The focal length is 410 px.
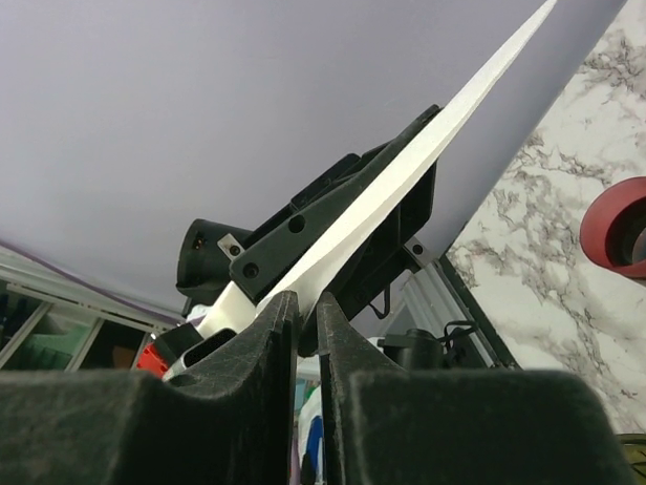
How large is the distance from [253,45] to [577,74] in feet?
1.522

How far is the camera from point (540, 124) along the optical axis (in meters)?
0.617

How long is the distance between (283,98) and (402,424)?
0.629 m

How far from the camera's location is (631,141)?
1.525 ft

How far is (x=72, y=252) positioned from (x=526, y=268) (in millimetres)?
711

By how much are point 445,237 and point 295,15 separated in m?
0.446

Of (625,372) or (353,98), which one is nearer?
(625,372)

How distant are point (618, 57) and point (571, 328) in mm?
359

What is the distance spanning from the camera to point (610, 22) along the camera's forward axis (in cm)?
58.4

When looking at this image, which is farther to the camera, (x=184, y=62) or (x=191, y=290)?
(x=184, y=62)

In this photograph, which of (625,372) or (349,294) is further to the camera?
(625,372)

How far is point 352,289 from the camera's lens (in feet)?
0.730

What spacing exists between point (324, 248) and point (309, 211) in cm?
2.8

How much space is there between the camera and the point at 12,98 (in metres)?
0.571

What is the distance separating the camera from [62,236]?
2.217ft

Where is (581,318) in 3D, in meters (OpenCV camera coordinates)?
(0.282, 0.083, 0.444)

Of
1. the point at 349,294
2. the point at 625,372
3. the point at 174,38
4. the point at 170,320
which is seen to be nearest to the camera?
the point at 349,294

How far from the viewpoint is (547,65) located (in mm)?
628

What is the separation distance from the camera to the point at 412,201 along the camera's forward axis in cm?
22.0

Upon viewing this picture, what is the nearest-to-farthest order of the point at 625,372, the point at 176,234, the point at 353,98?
the point at 625,372 < the point at 353,98 < the point at 176,234

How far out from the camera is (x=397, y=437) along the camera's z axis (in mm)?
31

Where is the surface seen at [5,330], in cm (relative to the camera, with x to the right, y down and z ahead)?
(-176.9, 48.8, 225.3)

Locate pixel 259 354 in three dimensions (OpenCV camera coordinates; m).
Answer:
(-0.013, 0.024, 0.087)
